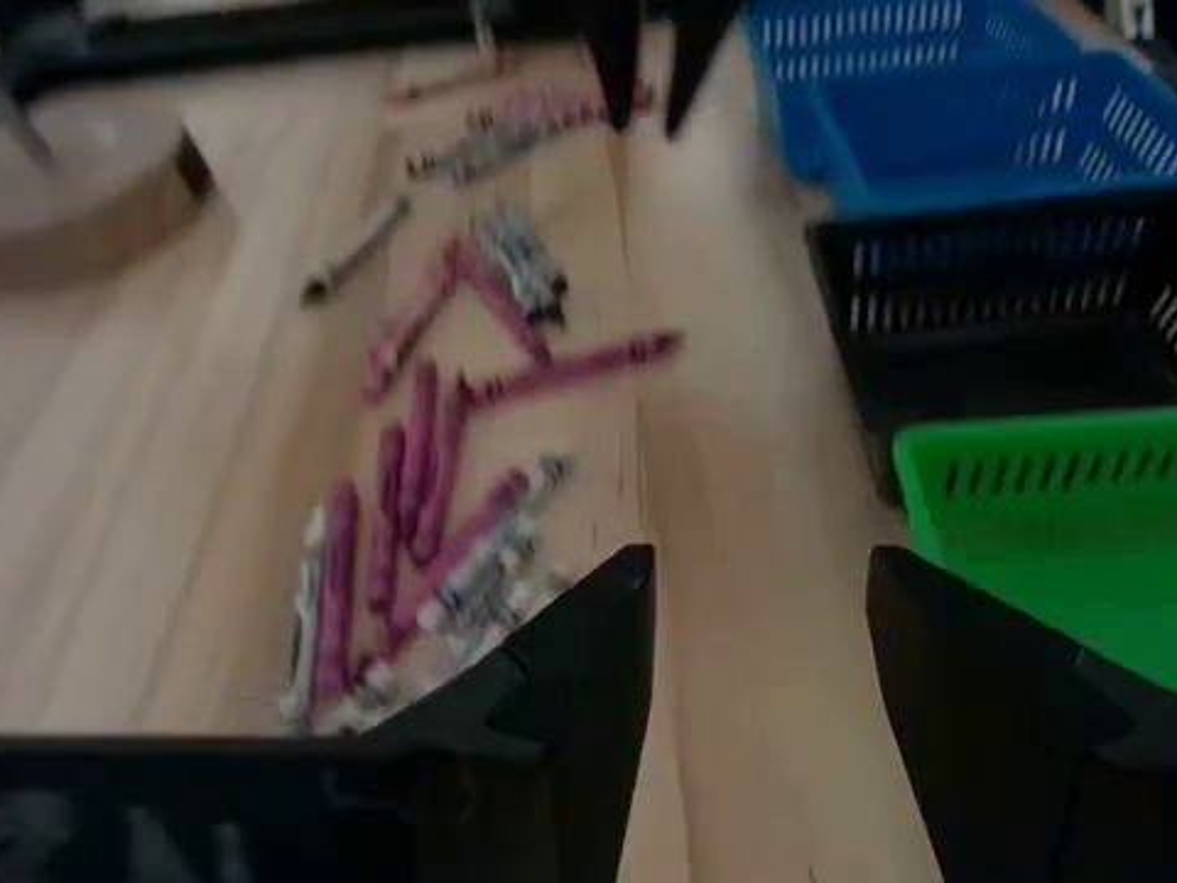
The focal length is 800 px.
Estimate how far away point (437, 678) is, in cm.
24.0
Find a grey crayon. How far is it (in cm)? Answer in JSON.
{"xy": [329, 278], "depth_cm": 37.9}
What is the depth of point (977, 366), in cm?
31.8
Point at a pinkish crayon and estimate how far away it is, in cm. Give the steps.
Position in the image: (651, 347)
Edge pixels: (472, 396), (683, 339)
Size in the image = sqrt((683 - 472)**2 + (396 - 339)**2) = 219 px
Physical size ~ 9.0 cm
Depth = focal length * physical size / size in the image = 800 * 9.0 / 219 = 32.9 cm
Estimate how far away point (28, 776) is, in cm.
3.5
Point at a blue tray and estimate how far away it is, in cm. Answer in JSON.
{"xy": [982, 133], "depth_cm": 39.8}
